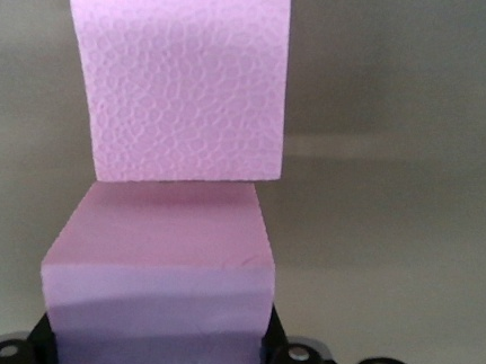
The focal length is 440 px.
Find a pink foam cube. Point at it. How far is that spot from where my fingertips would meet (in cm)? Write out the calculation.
Where the fingertips would meet: pixel (165, 323), depth ~ 16.4 cm
Pink foam cube: pixel (158, 272), depth ~ 11.7 cm
Ahead = object depth - fingertip depth = 11.7 - 16.4 = -4.7 cm
Right of the fingertips ~ 0.1 cm
Down from the fingertips ~ -3.2 cm
Distance = sqrt(ahead**2 + right**2 + down**2) = sqrt((-4.7)**2 + 0.1**2 + (-3.2)**2) = 5.7 cm
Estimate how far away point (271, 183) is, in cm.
20.8
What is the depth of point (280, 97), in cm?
13.1
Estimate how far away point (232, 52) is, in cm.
12.6
